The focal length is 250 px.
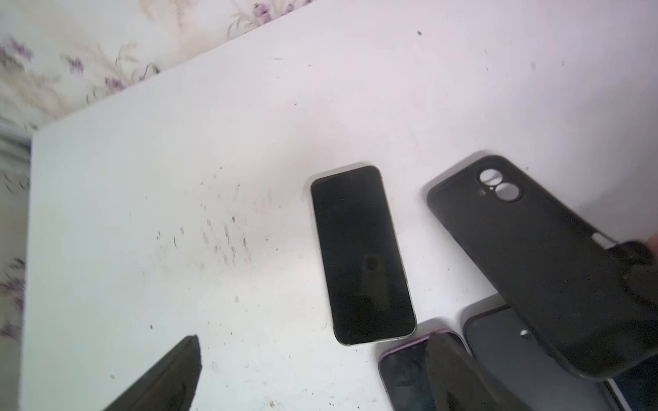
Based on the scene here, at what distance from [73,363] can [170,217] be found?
18.1 centimetres

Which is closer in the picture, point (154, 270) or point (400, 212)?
point (400, 212)

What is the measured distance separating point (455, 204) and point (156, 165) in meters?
0.341

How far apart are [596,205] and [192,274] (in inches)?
14.85

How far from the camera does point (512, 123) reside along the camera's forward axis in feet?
0.801

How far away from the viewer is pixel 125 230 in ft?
0.937

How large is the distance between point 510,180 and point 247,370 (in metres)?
0.288

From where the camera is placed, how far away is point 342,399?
8.34 inches

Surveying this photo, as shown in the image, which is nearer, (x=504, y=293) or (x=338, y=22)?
(x=504, y=293)

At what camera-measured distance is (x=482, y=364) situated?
19.8 cm

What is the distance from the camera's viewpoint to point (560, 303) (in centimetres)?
19.0

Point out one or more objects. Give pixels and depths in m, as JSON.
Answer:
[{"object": "worktop", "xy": [159, 182], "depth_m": 0.294}, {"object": "black phone case", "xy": [533, 258], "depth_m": 0.205}]

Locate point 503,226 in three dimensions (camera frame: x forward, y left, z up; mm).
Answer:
(217, -146, -17)

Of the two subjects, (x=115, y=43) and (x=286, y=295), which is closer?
(x=286, y=295)

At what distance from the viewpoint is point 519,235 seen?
0.212 metres

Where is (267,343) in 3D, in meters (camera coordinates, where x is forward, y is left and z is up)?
(0.232, 0.059, -0.123)

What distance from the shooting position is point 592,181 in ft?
0.730

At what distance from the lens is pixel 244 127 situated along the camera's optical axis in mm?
292
